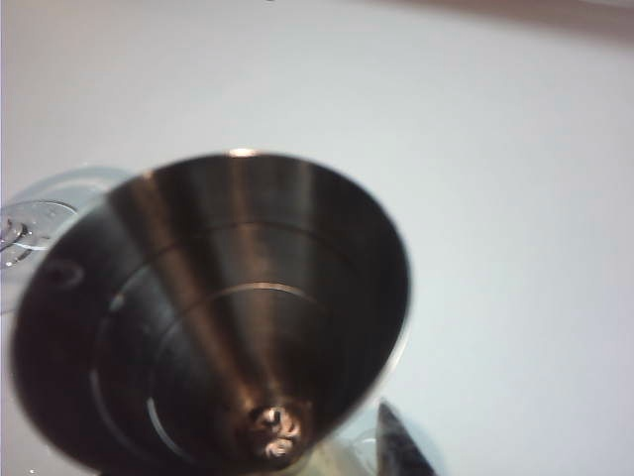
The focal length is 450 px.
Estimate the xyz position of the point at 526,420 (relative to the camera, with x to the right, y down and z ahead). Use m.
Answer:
(0.074, 0.067, 0.164)

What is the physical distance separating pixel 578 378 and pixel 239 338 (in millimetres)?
135

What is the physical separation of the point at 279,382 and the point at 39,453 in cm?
10.6

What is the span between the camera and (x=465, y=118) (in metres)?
0.30

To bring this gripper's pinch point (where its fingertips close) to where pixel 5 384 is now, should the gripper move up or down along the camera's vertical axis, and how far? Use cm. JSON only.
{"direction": "down", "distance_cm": 2.2}

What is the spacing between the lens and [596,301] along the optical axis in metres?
0.20

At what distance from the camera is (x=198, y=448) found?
0.361ft

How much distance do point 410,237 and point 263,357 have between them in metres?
0.13

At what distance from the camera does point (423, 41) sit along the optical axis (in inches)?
14.93

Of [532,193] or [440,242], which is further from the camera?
[532,193]

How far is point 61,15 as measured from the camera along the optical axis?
44.7 cm

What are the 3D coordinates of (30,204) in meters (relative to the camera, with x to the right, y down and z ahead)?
(-0.162, -0.018, 0.251)

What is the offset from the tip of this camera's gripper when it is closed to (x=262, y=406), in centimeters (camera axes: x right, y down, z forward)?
(-0.7, 0.8, 2.4)

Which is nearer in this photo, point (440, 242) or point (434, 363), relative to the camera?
point (434, 363)

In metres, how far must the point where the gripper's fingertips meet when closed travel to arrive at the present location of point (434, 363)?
0.10

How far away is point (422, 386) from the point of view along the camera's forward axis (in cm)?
17.4

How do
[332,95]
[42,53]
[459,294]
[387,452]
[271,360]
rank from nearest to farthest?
[387,452] → [271,360] → [459,294] → [332,95] → [42,53]

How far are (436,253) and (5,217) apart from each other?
22.6 centimetres

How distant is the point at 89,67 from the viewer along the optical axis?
36.7 cm

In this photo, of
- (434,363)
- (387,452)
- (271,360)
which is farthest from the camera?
(434,363)

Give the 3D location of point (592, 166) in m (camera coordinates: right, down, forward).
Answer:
(0.156, -0.041, 0.261)

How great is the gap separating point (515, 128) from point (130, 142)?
0.25 m

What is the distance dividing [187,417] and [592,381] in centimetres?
15.0

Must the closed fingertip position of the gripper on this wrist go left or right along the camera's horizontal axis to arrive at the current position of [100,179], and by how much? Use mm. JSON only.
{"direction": "left", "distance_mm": 123}

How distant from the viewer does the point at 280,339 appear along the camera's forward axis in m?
0.12

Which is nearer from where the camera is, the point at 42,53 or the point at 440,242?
the point at 440,242

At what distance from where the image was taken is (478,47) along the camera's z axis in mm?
368
